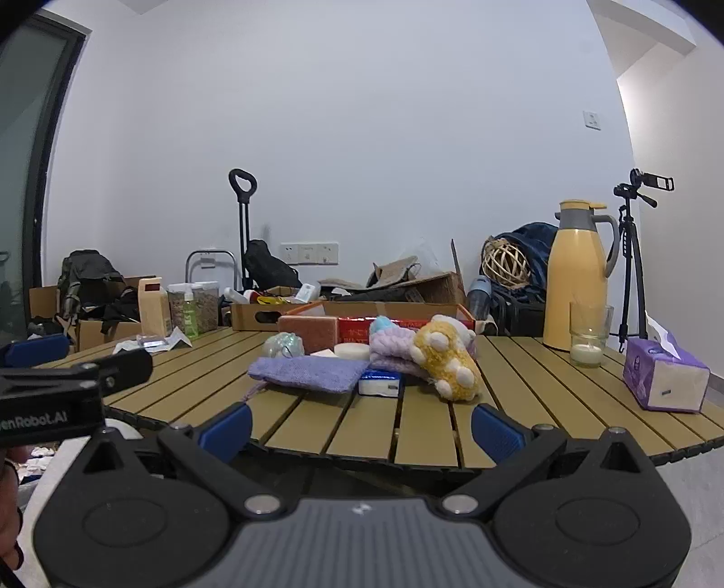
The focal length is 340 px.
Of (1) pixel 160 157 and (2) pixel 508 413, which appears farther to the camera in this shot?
(1) pixel 160 157

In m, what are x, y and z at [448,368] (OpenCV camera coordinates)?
(0.095, 0.046, 0.370)

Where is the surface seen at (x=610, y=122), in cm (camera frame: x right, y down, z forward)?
(113.4, -94.2, 101.3)

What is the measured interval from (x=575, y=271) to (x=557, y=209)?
0.81 metres

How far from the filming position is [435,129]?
3.866 ft

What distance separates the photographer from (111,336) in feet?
2.79

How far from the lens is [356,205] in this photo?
128.7cm

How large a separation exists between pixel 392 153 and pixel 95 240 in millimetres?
1780

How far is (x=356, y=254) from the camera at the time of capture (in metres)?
1.32

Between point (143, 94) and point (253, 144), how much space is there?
991mm

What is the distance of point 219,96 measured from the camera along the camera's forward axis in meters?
1.27

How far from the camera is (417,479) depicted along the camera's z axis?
25.3cm

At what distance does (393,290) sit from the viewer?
83.0 cm

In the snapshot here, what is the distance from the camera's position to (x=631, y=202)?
1.07 meters

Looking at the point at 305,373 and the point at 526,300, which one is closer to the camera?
the point at 305,373

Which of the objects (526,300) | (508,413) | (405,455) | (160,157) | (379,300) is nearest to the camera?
(405,455)

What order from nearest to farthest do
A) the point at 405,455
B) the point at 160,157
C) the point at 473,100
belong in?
1. the point at 405,455
2. the point at 473,100
3. the point at 160,157

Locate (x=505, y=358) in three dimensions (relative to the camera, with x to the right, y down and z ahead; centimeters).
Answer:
(25.0, 5.4, 55.6)

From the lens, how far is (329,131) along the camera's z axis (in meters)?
1.25

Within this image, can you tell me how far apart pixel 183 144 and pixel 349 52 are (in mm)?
927

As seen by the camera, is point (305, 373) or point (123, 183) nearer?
point (305, 373)

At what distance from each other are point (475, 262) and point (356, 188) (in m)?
0.56

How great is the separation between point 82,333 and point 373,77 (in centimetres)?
154.7
